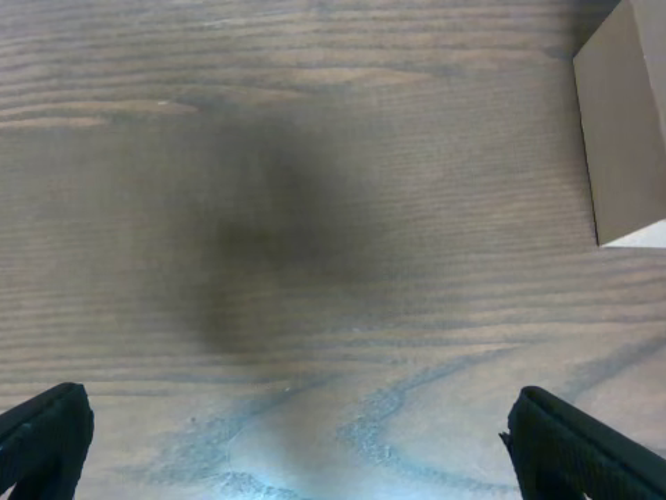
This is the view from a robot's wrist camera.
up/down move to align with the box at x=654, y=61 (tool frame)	up: 2.3 inches
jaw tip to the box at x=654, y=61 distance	10.3 inches
